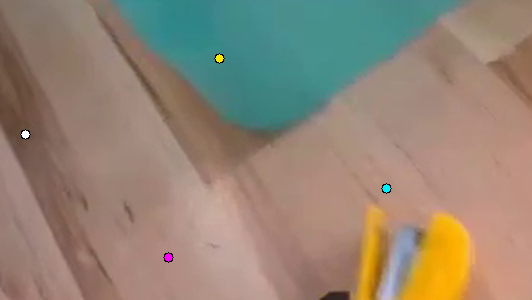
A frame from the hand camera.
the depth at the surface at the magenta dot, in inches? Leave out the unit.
6.8
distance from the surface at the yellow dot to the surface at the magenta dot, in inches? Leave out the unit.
2.4
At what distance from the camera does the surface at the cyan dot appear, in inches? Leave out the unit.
6.4
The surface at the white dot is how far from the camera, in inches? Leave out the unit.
8.3
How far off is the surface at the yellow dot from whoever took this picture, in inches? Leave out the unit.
5.7
